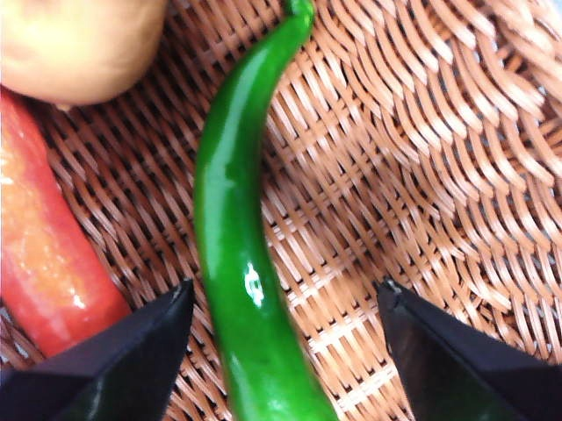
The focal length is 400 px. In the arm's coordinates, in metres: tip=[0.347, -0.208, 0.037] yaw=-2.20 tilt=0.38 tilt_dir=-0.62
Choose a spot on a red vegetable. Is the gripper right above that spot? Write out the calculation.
Red vegetable: at (44, 254)
Going straight down, the gripper lands at: (287, 291)
Gap right in the picture ≈ -0.070 m
Gap up in the picture ≈ 0.015 m
Picture right, in the arm's axes = (cos(yaw), sin(yaw)) = (cos(-2.20), sin(-2.20)) = (-0.589, -0.808)
Picture up, in the arm's axes = (-sin(yaw), cos(yaw)) = (0.808, -0.589)
Move = gap right * picture right + gap up * picture up = -0.070 * (-0.589, -0.808) + 0.015 * (0.808, -0.589) = (0.053, 0.048) m
Target = tip + move = (0.347, -0.208) + (0.053, 0.048) = (0.400, -0.160) m
Length of the move = sqrt(0.053^2 + 0.048^2) = 0.072 m
Lined up (within 0.02 m)? 0.072 >= 0.02, so no
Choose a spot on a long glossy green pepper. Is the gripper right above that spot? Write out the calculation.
Long glossy green pepper: at (235, 254)
Going straight down, the gripper lands at: (287, 291)
Gap right in the picture ≈ -0.016 m
Gap up in the picture ≈ 0.013 m
Picture right, in the arm's axes = (cos(yaw), sin(yaw)) = (cos(-2.20), sin(-2.20)) = (-0.589, -0.808)
Picture up, in the arm's axes = (-sin(yaw), cos(yaw)) = (0.808, -0.589)
Move = gap right * picture right + gap up * picture up = -0.016 * (-0.589, -0.808) + 0.013 * (0.808, -0.589) = (0.020, 0.005) m
Target = tip + move = (0.347, -0.208) + (0.020, 0.005) = (0.367, -0.203) m
Length of the move = sqrt(0.020^2 + 0.005^2) = 0.021 m
Lined up (within 0.02 m)? 0.021 >= 0.02, so no
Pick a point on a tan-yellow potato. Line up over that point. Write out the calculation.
Tan-yellow potato: at (80, 45)
Going straight down, the gripper lands at: (287, 291)
Gap right in the picture ≈ -0.051 m
Gap up in the picture ≈ 0.068 m
Picture right, in the arm's axes = (cos(yaw), sin(yaw)) = (cos(-2.20), sin(-2.20)) = (-0.589, -0.808)
Picture up, in the arm's axes = (-sin(yaw), cos(yaw)) = (0.808, -0.589)
Move = gap right * picture right + gap up * picture up = -0.051 * (-0.589, -0.808) + 0.068 * (0.808, -0.589) = (0.085, 0.001) m
Target = tip + move = (0.347, -0.208) + (0.085, 0.001) = (0.432, -0.207) m
Length of the move = sqrt(0.085^2 + 0.001^2) = 0.085 m
Lined up before the move (within 0.02 m)? 0.085 >= 0.02, so no
